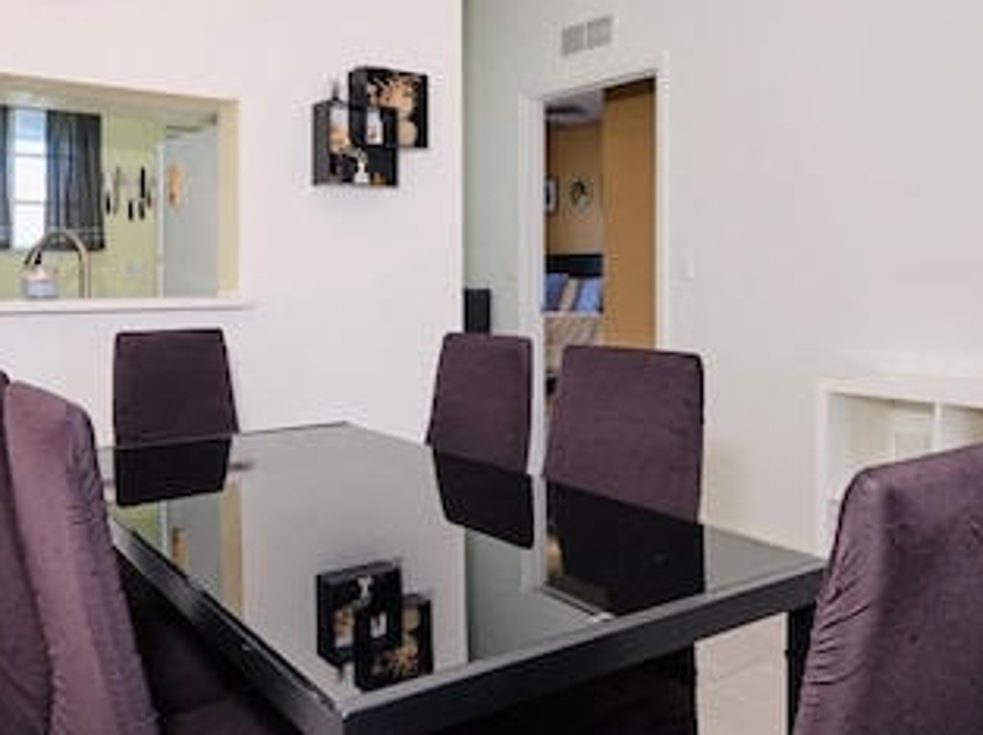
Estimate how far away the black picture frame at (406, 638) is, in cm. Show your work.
Edge pixels: (403, 595), (403, 682)
Physical size ≈ 9.5 cm
Size in the image = 682 - 595 = 87 px
Focal length ≈ 900 px
Distance = focal length × physical size / size in the image = 900 × 9.5 / 87 = 98.3 cm
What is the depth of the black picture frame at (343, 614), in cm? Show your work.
Edge pixels: (345, 566), (344, 667)
Physical size ≈ 12.6 cm
Size in the image = √((345 - 344)² + (667 - 566)²) = 101 px
Distance = focal length × physical size / size in the image = 900 × 12.6 / 101 = 112.3 cm
